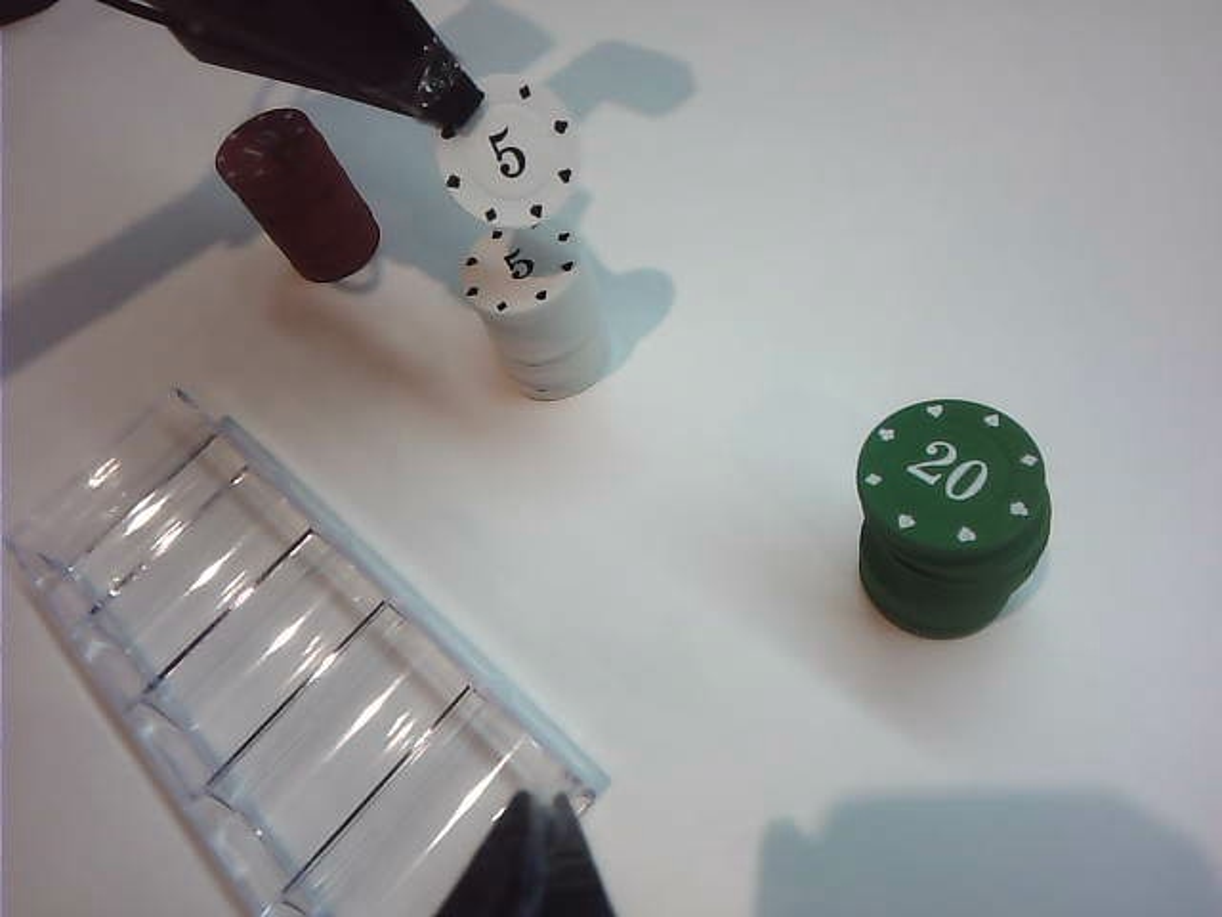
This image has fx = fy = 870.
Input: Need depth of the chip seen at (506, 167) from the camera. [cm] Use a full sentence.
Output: Measured from the camera, the chip seen at (506, 167) is 24.1 cm away.
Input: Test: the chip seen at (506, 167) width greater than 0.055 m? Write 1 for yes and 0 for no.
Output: 0
